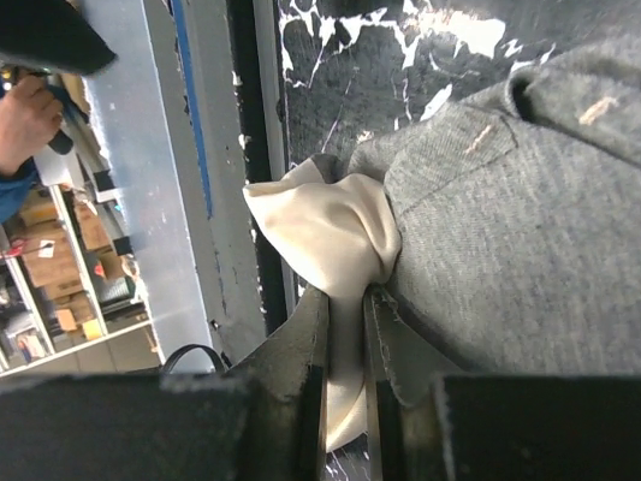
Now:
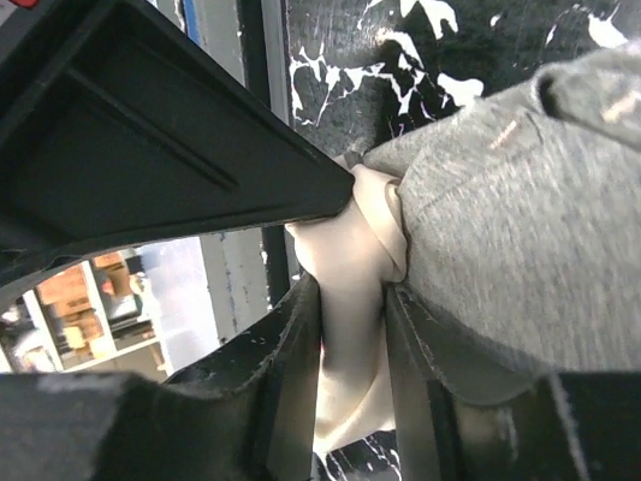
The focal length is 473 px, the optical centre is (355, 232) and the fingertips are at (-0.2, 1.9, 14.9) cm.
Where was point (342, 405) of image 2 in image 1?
[337, 406]
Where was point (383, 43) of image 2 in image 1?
out of view
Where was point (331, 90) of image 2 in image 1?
[325, 45]
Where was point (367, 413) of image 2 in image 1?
[359, 415]
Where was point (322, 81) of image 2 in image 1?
[316, 35]
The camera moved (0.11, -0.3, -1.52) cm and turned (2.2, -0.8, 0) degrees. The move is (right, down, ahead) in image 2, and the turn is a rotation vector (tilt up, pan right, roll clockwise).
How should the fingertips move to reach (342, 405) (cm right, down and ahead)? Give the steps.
Same point in image 1: (337, 406)
Lens distortion: too large to triangulate
Estimated depth ≈ 13.9 cm
Right of the camera = (x - centre x) · depth / focal length = (342 - 355) · 13.9 / 473 = -0.4 cm
Down from the camera = (y - centre y) · depth / focal length = (405 - 232) · 13.9 / 473 = 5.1 cm
From the fingertips = (right, down, depth) - fingertips = (-0.4, 5.1, 13.9) - (-0.2, 1.9, 14.9) = (-0.2, 3.2, -1.0) cm
If I closed now, would that point be between the fingertips? maybe
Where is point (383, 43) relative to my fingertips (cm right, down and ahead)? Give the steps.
Same point in image 1: out of view, so can't triangulate
Estimated depth ≈ 13.0 cm
Right of the camera = (x - centre x) · depth / focal length = (383 - 355) · 13.0 / 473 = 0.8 cm
Down from the camera = (y - centre y) · depth / focal length = (43 - 232) · 13.0 / 473 = -5.2 cm
From the fingertips = (right, down, depth) - fingertips = (0.8, -5.2, 13.0) - (-0.2, 1.9, 14.9) = (1.0, -7.1, -1.9) cm
If I closed now, would that point be between the fingertips? no
